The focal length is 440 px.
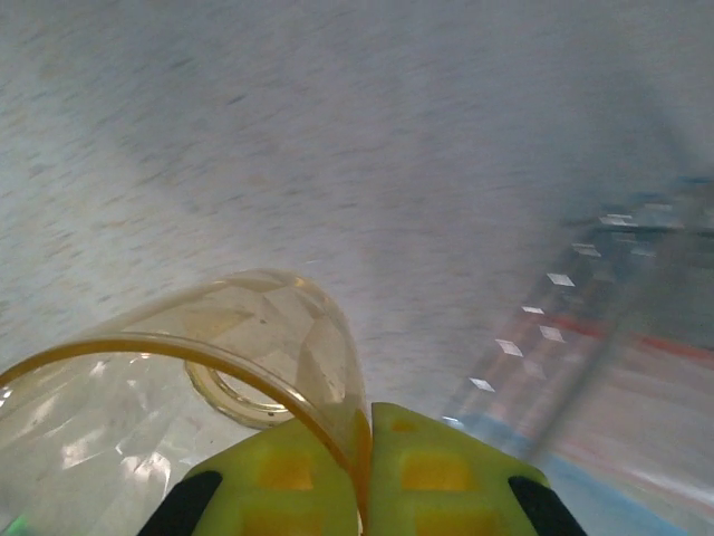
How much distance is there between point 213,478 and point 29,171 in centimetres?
21.4

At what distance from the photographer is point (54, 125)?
210 mm

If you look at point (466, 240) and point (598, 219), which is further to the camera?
point (598, 219)

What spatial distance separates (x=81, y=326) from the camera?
0.216m

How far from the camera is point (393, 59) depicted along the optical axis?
271mm

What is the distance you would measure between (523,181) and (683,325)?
0.135 meters

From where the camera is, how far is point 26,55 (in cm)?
20.5

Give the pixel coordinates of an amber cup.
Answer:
[222,359]

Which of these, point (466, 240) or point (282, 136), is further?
point (466, 240)

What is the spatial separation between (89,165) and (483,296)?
0.246 meters

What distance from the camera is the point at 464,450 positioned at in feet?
0.228

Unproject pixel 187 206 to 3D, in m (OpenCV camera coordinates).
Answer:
(-0.090, -0.033, 0.232)

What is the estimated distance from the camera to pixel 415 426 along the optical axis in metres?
0.078

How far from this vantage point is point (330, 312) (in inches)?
9.99

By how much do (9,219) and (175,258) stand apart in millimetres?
76

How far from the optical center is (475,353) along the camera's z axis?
0.975ft

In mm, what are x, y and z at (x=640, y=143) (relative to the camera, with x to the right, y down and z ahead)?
(230, -100, 348)
